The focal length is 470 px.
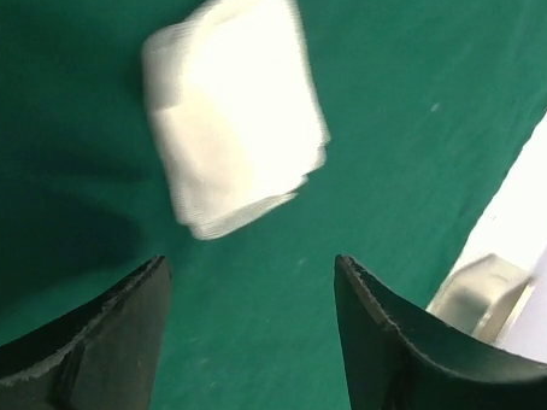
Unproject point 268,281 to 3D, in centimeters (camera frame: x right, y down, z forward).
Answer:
(-0.2, 3.5, 21.8)

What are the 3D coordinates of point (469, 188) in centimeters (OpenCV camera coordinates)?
(14.4, -1.2, 34.3)

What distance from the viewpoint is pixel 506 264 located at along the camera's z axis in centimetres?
51.3

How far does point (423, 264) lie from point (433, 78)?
170 millimetres

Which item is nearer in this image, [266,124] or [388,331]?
[388,331]

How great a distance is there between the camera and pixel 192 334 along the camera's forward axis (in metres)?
0.198

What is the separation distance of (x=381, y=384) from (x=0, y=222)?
98 mm

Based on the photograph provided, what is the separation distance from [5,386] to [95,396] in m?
0.031

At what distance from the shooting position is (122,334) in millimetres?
100

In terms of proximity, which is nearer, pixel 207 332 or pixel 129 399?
pixel 129 399

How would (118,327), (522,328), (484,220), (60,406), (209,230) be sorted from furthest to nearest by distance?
1. (522,328)
2. (484,220)
3. (209,230)
4. (118,327)
5. (60,406)

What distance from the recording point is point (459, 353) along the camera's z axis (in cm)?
7.5

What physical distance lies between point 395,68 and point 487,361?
0.158m

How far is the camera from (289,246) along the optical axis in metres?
0.216

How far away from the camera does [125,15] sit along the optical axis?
0.112 metres

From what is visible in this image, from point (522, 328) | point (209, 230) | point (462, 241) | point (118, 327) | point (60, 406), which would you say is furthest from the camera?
point (522, 328)

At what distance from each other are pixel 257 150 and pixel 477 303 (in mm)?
348

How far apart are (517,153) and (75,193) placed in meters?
0.366

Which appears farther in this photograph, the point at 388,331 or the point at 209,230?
the point at 209,230

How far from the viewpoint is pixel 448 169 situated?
299 millimetres

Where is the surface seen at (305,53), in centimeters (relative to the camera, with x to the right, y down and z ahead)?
(1.1, -5.2, 16.0)

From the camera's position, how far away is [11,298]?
0.131 meters

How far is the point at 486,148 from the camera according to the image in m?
0.326
